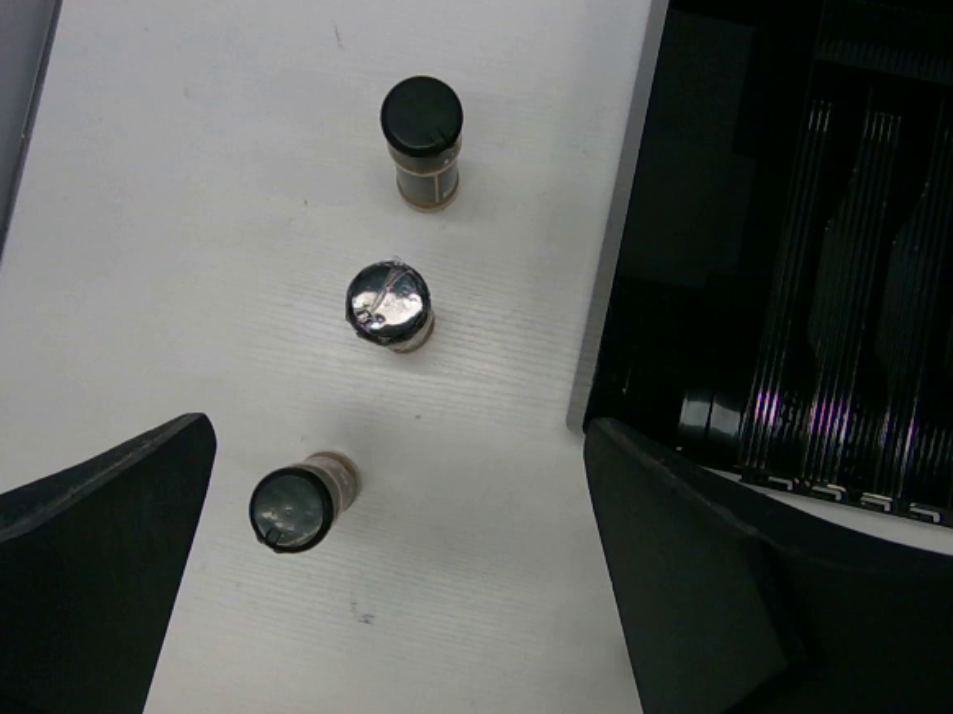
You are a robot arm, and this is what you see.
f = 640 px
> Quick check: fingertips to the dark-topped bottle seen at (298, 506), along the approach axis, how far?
Approximately 55 millimeters.
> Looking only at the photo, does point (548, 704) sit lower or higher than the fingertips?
In the photo, point (548, 704) appears lower than the fingertips.
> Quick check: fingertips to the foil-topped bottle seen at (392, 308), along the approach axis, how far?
Approximately 131 millimeters.
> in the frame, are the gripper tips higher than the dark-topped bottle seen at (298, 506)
Yes.
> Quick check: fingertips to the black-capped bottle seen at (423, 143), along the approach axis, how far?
Approximately 197 millimeters.
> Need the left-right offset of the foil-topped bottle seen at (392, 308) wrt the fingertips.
10 millimeters left, approximately.
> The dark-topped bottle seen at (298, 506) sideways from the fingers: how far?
Maybe 53 millimeters left.
